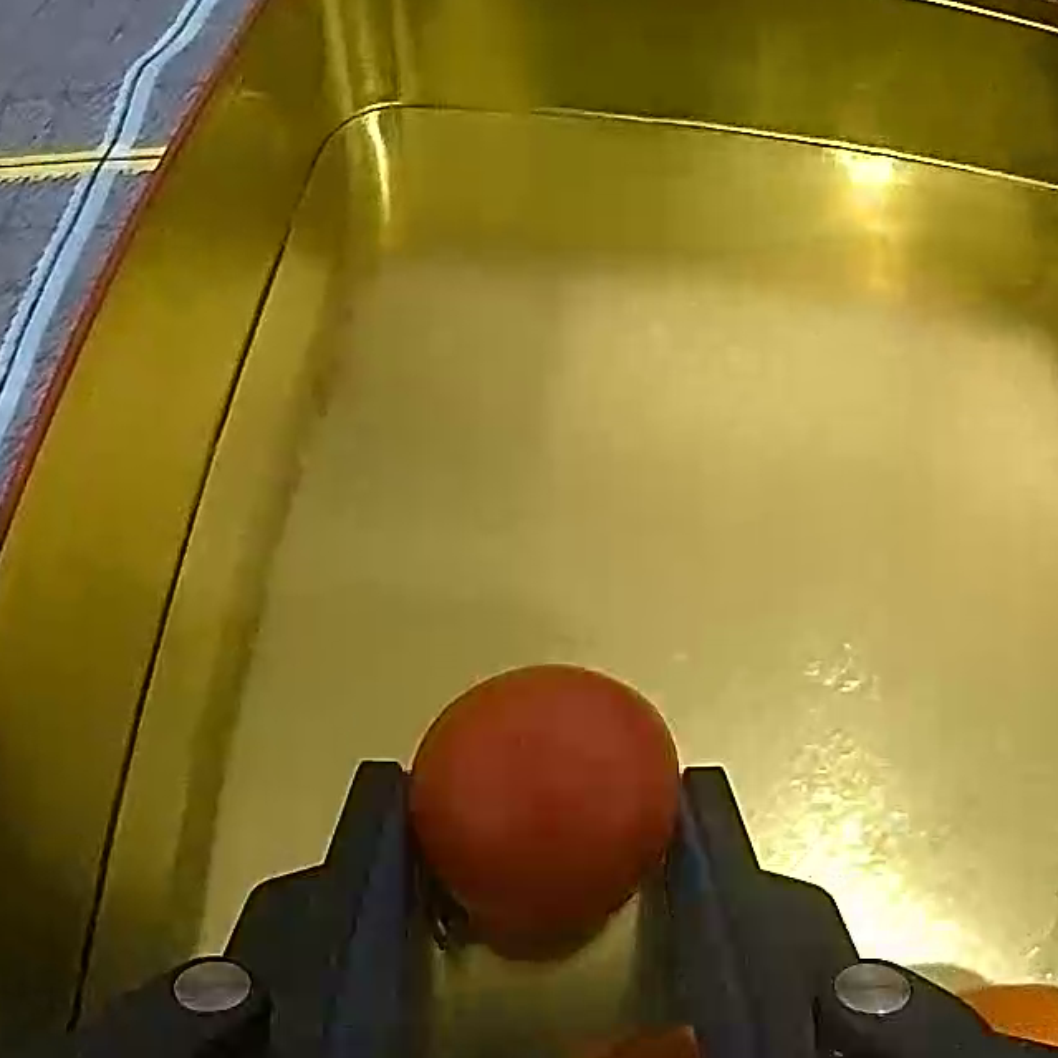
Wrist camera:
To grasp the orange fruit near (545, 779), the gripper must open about 31 millimeters.
